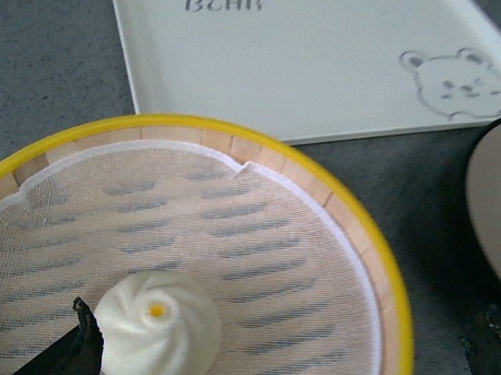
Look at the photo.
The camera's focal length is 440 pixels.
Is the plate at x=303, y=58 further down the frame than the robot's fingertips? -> no
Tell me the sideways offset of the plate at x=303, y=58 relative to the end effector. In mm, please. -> 48 mm right
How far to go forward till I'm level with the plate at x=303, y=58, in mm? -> 345 mm
